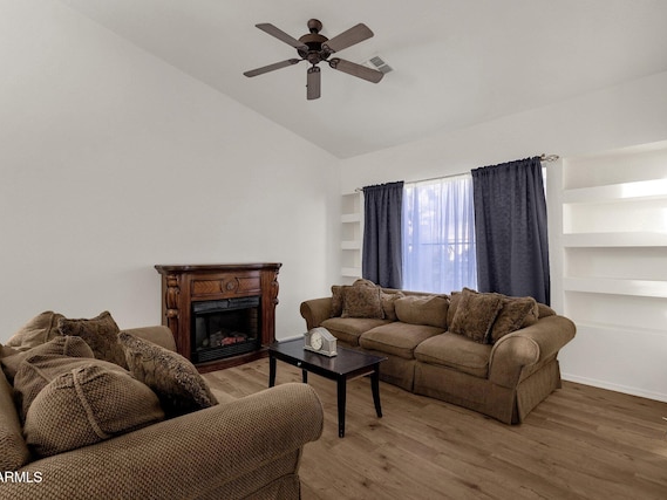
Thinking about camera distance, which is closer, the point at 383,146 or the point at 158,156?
the point at 158,156

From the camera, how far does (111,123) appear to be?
366cm

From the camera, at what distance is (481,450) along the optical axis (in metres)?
2.30

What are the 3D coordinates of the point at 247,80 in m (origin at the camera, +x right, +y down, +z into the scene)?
(-1.00, -1.98, 4.10)

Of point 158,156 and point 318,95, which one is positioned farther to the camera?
point 158,156

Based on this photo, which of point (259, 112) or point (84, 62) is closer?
point (84, 62)

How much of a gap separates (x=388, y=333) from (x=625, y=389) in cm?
217

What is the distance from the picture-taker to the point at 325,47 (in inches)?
103

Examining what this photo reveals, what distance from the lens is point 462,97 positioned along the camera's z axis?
3.73 metres

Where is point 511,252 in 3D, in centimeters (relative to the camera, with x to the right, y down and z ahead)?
(193, 2, 381)

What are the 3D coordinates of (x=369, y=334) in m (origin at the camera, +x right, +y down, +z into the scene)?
(0.38, 0.87, 3.64)

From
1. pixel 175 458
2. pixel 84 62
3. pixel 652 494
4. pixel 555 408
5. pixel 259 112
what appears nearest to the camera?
pixel 175 458

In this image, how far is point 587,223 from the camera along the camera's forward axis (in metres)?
3.71

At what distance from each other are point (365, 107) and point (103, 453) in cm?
412

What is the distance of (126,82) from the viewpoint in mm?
3754

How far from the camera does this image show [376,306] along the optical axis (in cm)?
425

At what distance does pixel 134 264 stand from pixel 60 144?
1321mm

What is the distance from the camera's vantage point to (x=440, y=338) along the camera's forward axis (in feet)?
10.7

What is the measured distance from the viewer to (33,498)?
835mm

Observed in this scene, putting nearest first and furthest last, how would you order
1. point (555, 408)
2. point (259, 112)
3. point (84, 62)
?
point (555, 408), point (84, 62), point (259, 112)

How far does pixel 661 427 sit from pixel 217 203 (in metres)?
4.66

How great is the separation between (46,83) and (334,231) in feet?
12.8

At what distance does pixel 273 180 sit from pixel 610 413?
4.39 meters
